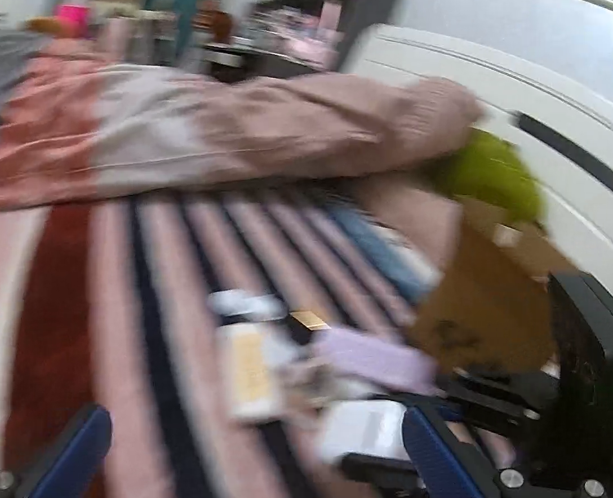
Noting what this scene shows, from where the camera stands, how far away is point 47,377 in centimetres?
17.6

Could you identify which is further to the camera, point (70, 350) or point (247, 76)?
point (247, 76)

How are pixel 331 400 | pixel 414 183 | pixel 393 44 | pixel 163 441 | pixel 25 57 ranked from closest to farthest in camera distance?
pixel 163 441 → pixel 331 400 → pixel 25 57 → pixel 414 183 → pixel 393 44

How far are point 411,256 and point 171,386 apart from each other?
1.615ft

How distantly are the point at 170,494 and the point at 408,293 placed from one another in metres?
0.415

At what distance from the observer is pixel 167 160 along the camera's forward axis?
452 millimetres

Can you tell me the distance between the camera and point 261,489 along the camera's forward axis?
0.179 metres

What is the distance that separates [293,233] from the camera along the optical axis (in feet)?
1.704

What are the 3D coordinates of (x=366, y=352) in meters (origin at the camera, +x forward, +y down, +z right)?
(0.284, 0.087, 0.053)

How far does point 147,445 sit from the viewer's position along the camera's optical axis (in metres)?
0.173

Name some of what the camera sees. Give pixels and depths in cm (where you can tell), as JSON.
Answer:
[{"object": "green cushion", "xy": [496, 177], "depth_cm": 73.8}, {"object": "brown cardboard box", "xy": [489, 285], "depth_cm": 30.3}, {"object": "rumpled duvet", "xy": [147, 126], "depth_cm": 43.3}, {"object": "white headboard", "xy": [569, 149]}]

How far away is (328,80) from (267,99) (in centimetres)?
16.2

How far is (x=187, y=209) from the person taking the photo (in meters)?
0.468

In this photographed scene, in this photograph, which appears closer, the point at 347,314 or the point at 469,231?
the point at 469,231

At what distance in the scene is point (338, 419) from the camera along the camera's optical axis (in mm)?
186

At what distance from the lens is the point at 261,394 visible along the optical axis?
9.04 inches

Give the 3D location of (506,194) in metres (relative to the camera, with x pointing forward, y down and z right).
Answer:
(0.726, -0.146, 0.481)

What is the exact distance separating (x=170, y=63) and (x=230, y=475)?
9.494 ft
